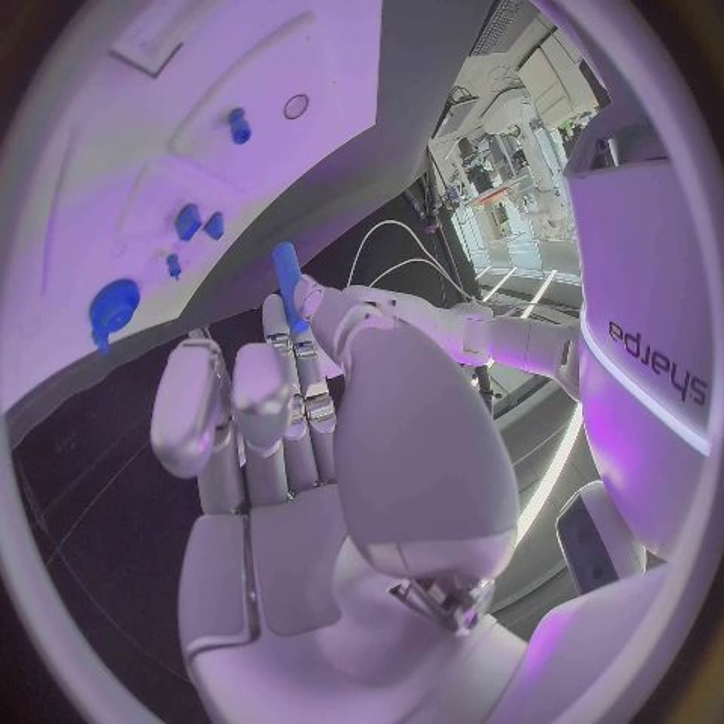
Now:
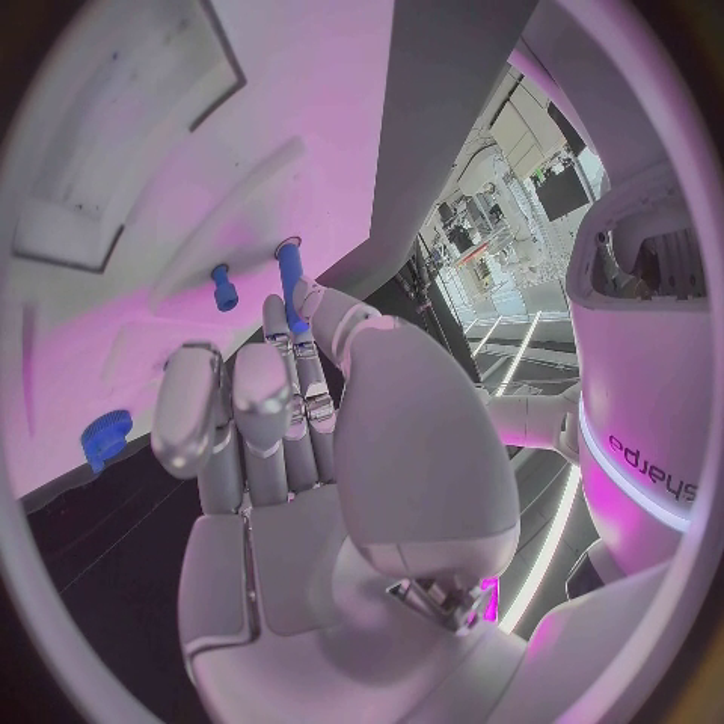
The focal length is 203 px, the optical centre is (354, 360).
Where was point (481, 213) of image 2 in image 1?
[504, 156]
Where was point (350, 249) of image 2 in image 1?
[357, 133]
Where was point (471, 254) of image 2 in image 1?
[490, 195]
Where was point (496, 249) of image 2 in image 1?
[517, 196]
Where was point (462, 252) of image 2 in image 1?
[480, 193]
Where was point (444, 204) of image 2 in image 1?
[464, 139]
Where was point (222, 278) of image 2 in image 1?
[238, 118]
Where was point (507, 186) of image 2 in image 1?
[533, 132]
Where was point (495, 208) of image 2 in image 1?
[519, 154]
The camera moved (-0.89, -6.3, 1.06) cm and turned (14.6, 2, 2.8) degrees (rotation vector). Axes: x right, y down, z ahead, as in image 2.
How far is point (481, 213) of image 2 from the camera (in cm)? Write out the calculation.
Match in image 1: (504, 156)
Lens distortion: too large to triangulate
Depth by eye ≈ 249.1 cm
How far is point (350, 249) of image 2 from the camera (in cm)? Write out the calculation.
Match in image 1: (357, 133)
Lens distortion: too large to triangulate
Depth by eye ≈ 23.3 cm
